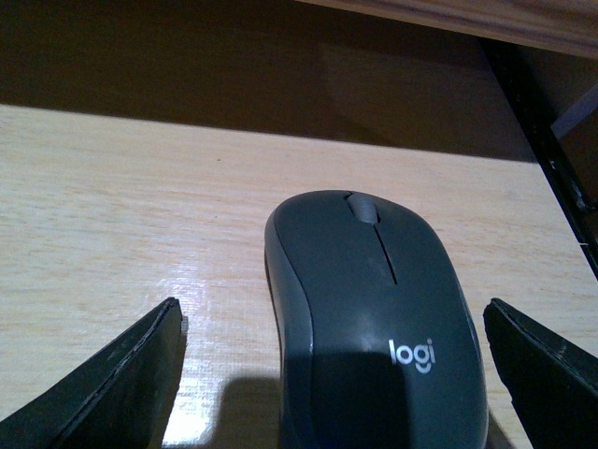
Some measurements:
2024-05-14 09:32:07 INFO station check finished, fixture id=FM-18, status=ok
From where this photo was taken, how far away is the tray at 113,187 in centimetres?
about 13.6 centimetres
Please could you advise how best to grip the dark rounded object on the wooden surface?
Gently, by its two sides.
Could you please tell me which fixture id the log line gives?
The fixture id given is FM-18.
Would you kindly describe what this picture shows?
A dark computer mouse with a logo on it sits on a light wood-look surface beneath a shelf or desktop, with two black gripper fingers at the bottom and a dark rail on the right.
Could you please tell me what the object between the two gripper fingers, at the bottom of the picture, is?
It is a dark computer mouse.
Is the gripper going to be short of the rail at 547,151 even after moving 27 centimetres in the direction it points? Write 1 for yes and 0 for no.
0
